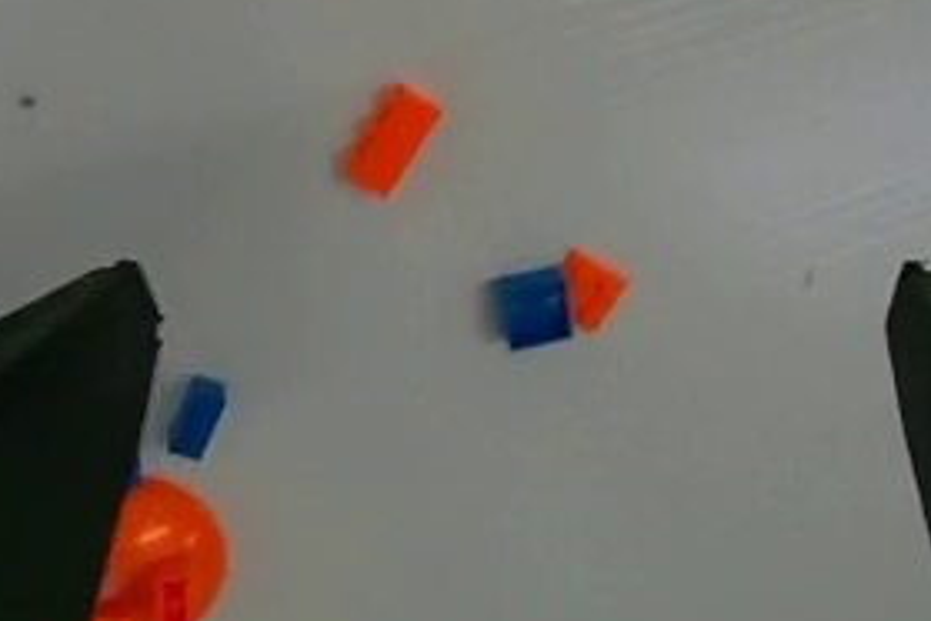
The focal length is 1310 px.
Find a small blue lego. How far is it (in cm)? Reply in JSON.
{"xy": [205, 395], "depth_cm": 28.9}
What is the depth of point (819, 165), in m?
0.323
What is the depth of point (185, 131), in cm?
28.0
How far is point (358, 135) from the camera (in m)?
0.290
